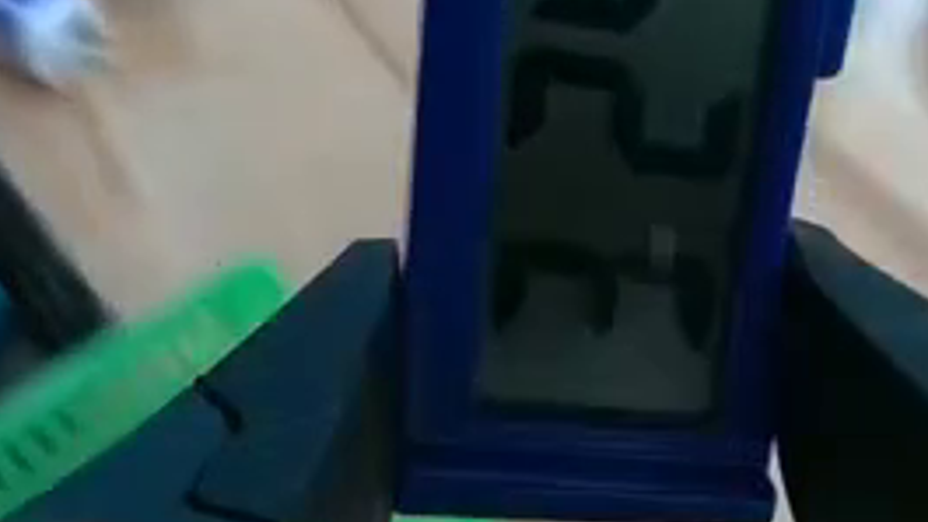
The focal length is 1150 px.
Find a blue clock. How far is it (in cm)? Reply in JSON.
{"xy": [611, 243], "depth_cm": 9.7}
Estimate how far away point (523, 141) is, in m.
0.10
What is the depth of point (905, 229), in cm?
38.7
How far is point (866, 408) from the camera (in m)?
0.08
